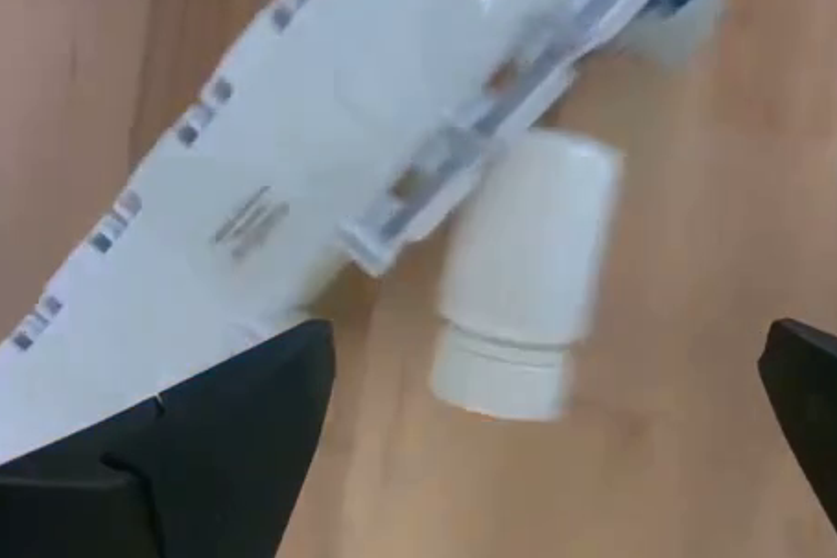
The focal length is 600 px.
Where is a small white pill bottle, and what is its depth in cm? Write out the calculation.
Pixel: (530, 297)
Endpoints: (489, 414), (552, 132)
Apparent size = √((552 − 489)² + (414 − 132)²) = 289 px
Real size ≈ 8.2 cm
Depth = focal length × real size ÷ apparent size = 600 × 8.2 ÷ 289 = 17.0 cm
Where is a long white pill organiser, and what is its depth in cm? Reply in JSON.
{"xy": [347, 142], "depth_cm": 14.2}
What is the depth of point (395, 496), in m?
0.198
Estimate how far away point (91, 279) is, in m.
0.148
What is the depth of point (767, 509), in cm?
20.7
